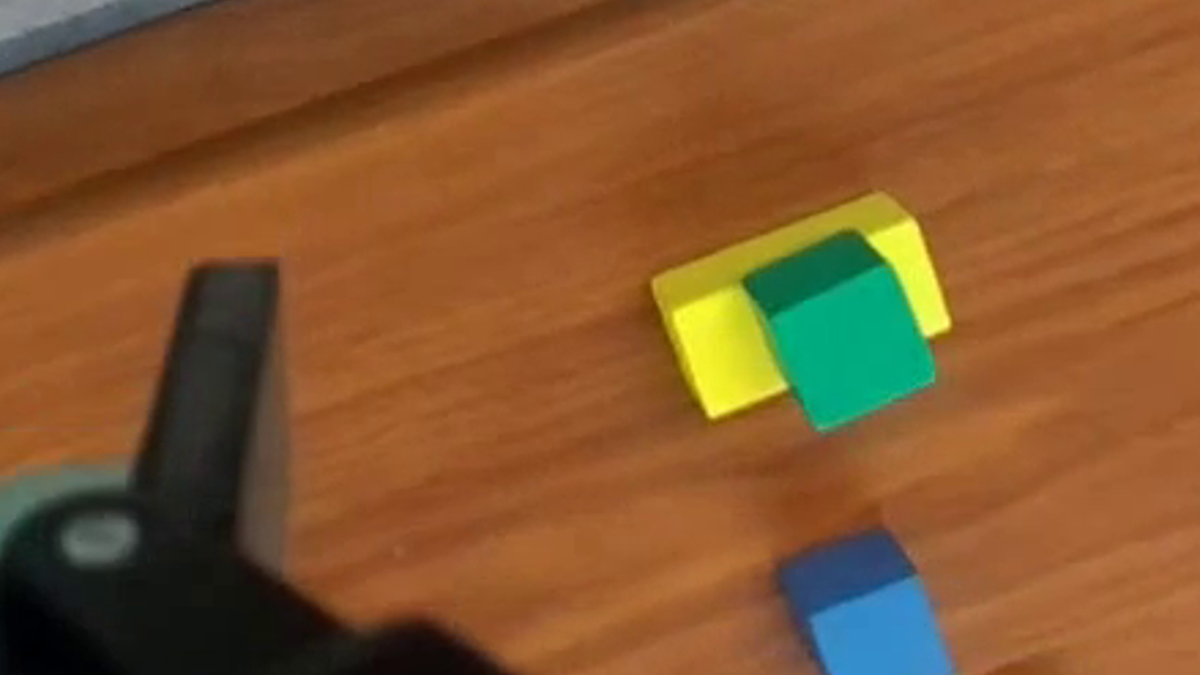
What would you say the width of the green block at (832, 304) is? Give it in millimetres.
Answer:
Probably around 30 mm.
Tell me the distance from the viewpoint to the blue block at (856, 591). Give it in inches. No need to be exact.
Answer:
About 19 in.
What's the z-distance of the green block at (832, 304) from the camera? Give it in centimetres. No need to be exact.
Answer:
The green block at (832, 304) sits about 43 cm away.
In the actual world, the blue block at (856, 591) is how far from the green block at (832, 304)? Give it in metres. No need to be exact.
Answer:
About 0.09 m apart.
